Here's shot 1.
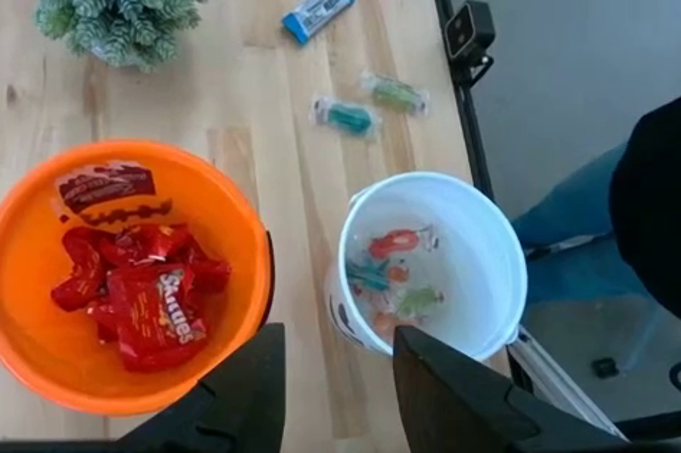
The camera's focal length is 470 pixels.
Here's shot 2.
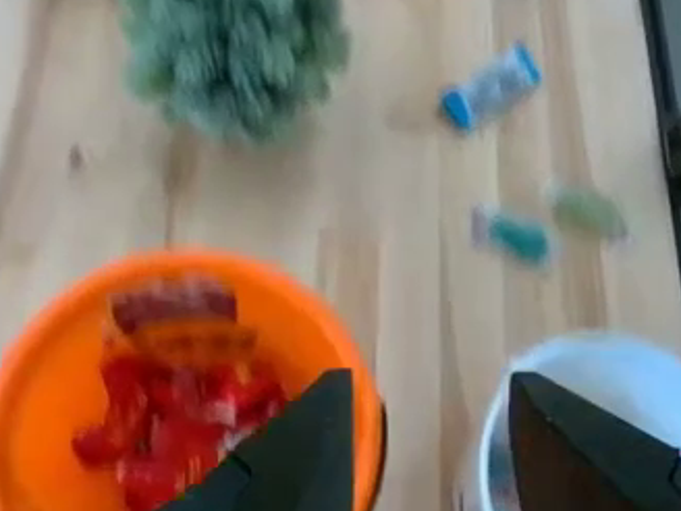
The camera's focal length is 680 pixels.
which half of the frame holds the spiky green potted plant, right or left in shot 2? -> left
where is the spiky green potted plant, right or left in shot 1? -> left
